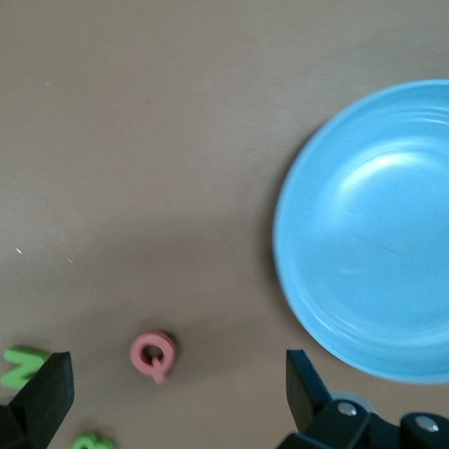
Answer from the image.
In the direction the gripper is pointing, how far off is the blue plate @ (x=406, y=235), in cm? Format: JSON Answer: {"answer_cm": 9.6}
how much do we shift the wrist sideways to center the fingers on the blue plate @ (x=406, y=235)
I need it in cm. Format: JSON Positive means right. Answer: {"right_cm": 15.6}
